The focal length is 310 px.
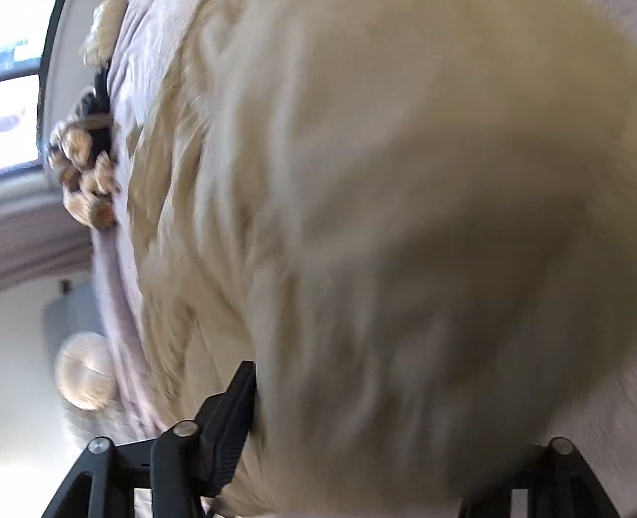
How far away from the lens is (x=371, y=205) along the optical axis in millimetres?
83

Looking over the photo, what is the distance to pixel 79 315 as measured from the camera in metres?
1.360

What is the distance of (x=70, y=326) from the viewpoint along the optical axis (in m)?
1.303

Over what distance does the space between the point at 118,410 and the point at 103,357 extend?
0.825 ft

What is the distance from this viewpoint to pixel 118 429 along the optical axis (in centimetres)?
102.8

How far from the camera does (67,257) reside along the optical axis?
166.0cm

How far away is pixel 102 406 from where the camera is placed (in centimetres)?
99.8

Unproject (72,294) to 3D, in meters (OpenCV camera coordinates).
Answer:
(-1.518, 0.170, 1.468)

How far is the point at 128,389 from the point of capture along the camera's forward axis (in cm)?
95.6

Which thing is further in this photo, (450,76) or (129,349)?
(129,349)

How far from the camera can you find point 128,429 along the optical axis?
1043mm

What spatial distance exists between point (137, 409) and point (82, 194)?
2.524 ft

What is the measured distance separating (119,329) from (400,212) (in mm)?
927

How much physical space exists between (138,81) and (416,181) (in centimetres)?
52.8

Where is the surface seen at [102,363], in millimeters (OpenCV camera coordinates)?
(-969, 431, 1077)

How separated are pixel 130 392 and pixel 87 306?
0.807 metres

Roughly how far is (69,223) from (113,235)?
1.168 meters

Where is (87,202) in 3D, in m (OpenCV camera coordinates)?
(-0.692, -0.188, 0.735)

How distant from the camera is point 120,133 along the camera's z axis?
53.3 centimetres
